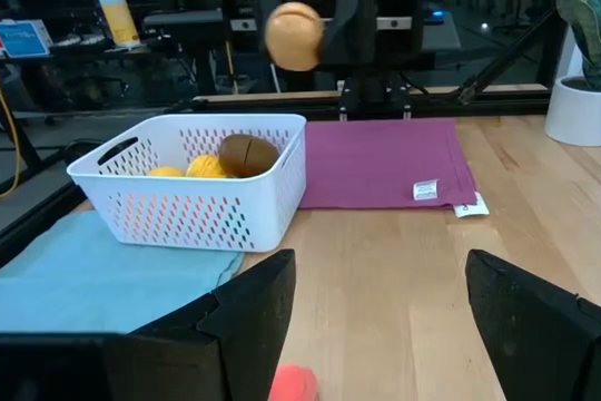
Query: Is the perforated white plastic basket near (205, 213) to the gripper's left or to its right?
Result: Left.
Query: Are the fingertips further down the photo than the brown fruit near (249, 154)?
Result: Yes.
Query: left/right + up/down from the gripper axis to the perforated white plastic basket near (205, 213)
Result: 13.5 cm left / 5.7 cm down.
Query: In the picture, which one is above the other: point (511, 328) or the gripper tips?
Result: The gripper tips.
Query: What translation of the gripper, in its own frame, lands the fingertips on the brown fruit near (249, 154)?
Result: 11.7 cm left / 2.4 cm down / 27.5 cm forward.
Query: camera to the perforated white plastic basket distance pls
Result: 30.8 cm.
